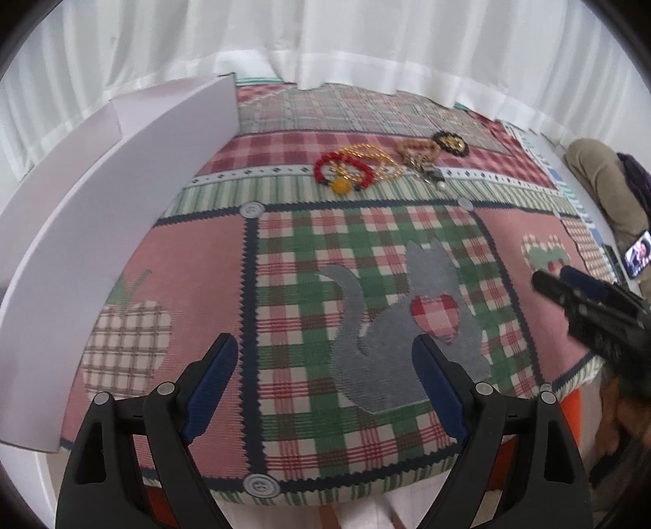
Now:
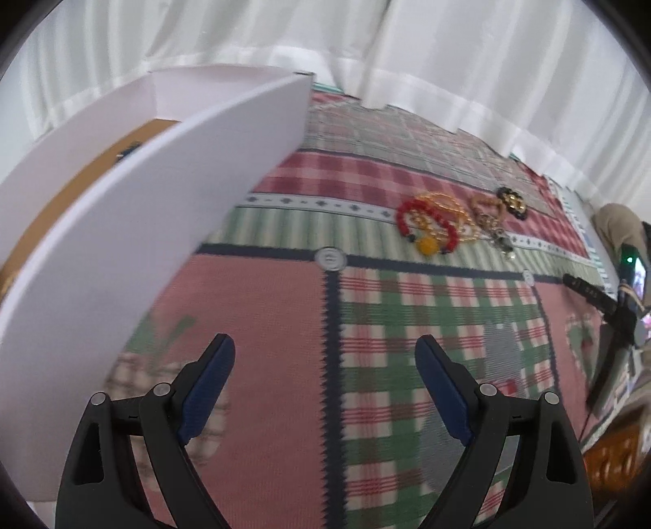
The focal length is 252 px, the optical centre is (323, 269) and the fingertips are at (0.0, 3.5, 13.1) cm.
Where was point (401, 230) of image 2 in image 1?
[317, 178]
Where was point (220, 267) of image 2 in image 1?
[169, 232]
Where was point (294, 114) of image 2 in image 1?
[223, 109]
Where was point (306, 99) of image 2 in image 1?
[234, 95]
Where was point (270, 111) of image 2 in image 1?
[197, 111]
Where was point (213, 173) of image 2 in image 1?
[158, 165]
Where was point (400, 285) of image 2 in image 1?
[313, 219]
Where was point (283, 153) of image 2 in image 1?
[222, 142]
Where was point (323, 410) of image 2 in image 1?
[240, 322]
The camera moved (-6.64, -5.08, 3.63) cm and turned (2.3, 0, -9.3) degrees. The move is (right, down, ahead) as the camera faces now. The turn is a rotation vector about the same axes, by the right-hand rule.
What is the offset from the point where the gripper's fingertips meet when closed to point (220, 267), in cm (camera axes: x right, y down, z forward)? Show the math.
In image 1: (169, 232)
Lens distortion: too large to triangulate
Depth by eye ~ 18.0 cm
Right of the camera ~ -7.8 cm
Down from the camera ~ -0.2 cm
From the fingertips = (right, down, depth) - fingertips = (-7.8, -0.2, 18.0) - (0.0, 3.5, 13.1) = (-7.8, -3.7, 4.9) cm
Would closing now pinch that exact spot? no
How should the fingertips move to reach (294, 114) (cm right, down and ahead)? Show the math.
In image 1: (223, 109)
Lens distortion: too large to triangulate
Depth by eye ~ 23.1 cm
Right of the camera ~ -3.1 cm
Down from the camera ~ -16.6 cm
From the fingertips = (right, down, depth) - fingertips = (-3.1, -16.6, 23.1) - (0.0, 3.5, 13.1) = (-3.1, -20.1, 10.0) cm
Would closing now pinch that exact spot? no
